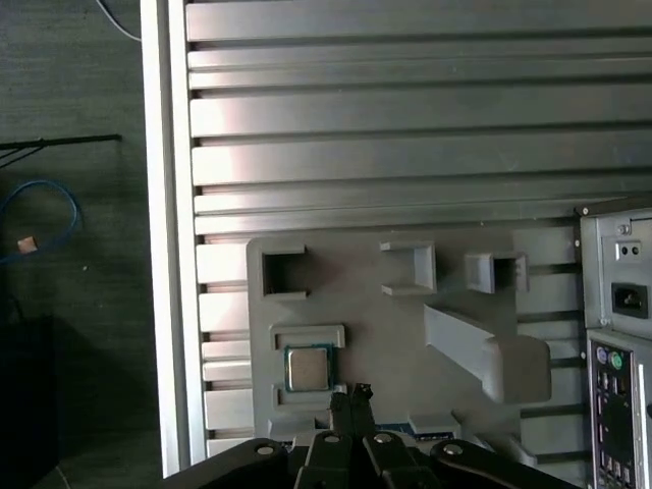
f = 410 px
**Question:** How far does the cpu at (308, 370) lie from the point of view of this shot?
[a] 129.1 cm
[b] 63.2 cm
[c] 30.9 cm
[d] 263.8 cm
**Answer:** c

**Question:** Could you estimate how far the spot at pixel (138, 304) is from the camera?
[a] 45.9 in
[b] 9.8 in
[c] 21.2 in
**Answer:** a

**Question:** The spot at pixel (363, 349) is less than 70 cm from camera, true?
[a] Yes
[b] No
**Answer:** a

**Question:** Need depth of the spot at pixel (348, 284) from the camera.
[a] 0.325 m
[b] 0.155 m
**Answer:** a

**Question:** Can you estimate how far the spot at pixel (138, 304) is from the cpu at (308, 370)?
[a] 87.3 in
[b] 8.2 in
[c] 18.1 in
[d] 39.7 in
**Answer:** d

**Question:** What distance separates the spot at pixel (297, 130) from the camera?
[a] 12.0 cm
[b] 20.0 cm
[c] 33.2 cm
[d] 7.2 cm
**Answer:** c

